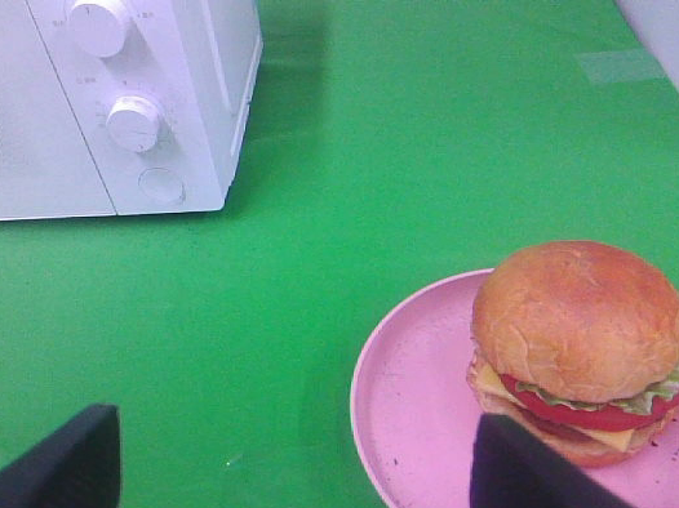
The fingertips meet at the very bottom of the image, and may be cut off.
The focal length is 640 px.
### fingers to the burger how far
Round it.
9 inches

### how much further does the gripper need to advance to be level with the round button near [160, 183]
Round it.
16 inches

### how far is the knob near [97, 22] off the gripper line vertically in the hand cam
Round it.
up by 3 inches

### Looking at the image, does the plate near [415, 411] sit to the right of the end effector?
yes

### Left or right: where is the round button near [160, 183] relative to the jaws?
left

